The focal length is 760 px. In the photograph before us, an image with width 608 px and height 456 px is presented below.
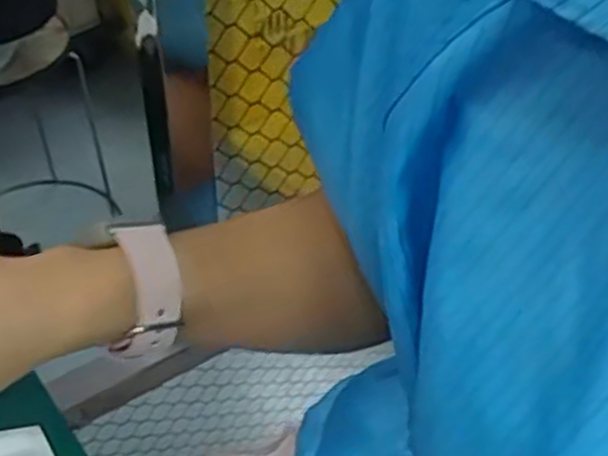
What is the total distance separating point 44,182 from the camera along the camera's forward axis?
155.2cm

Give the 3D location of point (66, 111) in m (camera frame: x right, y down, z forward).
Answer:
(-0.491, -0.240, 1.525)

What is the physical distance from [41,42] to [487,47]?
1.092m

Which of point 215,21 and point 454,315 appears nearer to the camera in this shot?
point 454,315

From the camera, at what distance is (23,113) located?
1482 millimetres

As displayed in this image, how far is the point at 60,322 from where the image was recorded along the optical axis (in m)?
0.268

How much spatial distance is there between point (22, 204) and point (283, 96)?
1.235 meters

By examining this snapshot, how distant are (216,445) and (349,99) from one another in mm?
391

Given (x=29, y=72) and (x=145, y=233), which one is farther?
(x=29, y=72)

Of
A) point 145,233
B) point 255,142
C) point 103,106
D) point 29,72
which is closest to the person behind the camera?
point 145,233

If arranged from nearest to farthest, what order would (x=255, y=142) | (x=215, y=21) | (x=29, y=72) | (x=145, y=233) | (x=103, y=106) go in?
(x=145, y=233) < (x=215, y=21) < (x=255, y=142) < (x=29, y=72) < (x=103, y=106)

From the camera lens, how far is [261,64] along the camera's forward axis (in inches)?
16.39

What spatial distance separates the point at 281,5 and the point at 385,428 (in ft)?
0.739

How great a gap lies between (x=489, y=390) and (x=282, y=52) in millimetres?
249

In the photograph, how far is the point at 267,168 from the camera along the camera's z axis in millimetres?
468

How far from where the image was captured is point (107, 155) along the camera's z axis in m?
1.584

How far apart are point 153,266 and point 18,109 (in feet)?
4.203

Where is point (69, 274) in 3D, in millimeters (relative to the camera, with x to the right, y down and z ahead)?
(-90, 18, 281)

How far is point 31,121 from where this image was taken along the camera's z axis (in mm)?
1496

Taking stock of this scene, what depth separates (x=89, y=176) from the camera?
1.578m

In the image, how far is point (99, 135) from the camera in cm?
156.5

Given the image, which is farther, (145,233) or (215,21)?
(215,21)

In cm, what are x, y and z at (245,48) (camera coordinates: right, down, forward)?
(-3.2, -9.4, 40.2)
